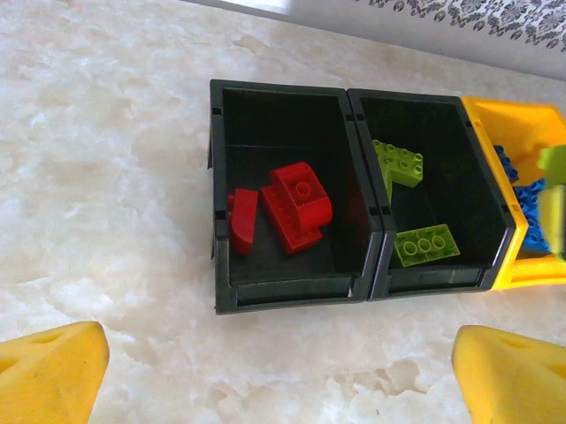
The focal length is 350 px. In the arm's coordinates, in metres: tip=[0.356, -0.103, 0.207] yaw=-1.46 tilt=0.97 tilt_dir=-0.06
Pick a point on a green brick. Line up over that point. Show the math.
Green brick: pixel (403, 163)
Going straight down, the gripper lands at: (217, 378)
Error right in the image ≈ 0.170 m
Error up in the image ≈ 0.201 m
Image right, in the arm's axes = (cos(yaw), sin(yaw)) = (cos(-1.46), sin(-1.46)) = (0.111, -0.994)
Image up, in the arm's axes = (-sin(yaw), cos(yaw)) = (0.994, 0.111)
Move = error right × image right + error up × image up = 0.170 × (0.111, -0.994) + 0.201 × (0.994, 0.111) = (0.219, -0.147) m
Target = tip + move = (0.356, -0.103) + (0.219, -0.147) = (0.575, -0.250) m
Distance to move = √(0.219² + (-0.147)²) = 0.264 m
Lined up to begin with (within 0.02 m)? 0.264 ≥ 0.02, so no
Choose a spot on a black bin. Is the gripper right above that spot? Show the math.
Black bin: pixel (268, 127)
Going straight down, the gripper lands at: (217, 378)
Error right in the image ≈ 0.026 m
Error up in the image ≈ 0.215 m
Image right, in the arm's axes = (cos(yaw), sin(yaw)) = (cos(-1.46), sin(-1.46)) = (0.111, -0.994)
Image up, in the arm's axes = (-sin(yaw), cos(yaw)) = (0.994, 0.111)
Move = error right × image right + error up × image up = 0.026 × (0.111, -0.994) + 0.215 × (0.994, 0.111) = (0.217, -0.002) m
Target = tip + move = (0.356, -0.103) + (0.217, -0.002) = (0.573, -0.105) m
Distance to move = √(0.217² + (-0.002)²) = 0.217 m
Lined up (within 0.02 m)? 0.217 ≥ 0.02, so no
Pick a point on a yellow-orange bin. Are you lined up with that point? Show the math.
Yellow-orange bin: pixel (525, 128)
Going straight down, the gripper lands at: (217, 378)
Error right in the image ≈ 0.304 m
Error up in the image ≈ 0.246 m
Image right, in the arm's axes = (cos(yaw), sin(yaw)) = (cos(-1.46), sin(-1.46)) = (0.111, -0.994)
Image up, in the arm's axes = (-sin(yaw), cos(yaw)) = (0.994, 0.111)
Move = error right × image right + error up × image up = 0.304 × (0.111, -0.994) + 0.246 × (0.994, 0.111) = (0.278, -0.275) m
Target = tip + move = (0.356, -0.103) + (0.278, -0.275) = (0.634, -0.378) m
Distance to move = √(0.278² + (-0.275)²) = 0.391 m
Lined up (within 0.02 m)? 0.391 ≥ 0.02, so no
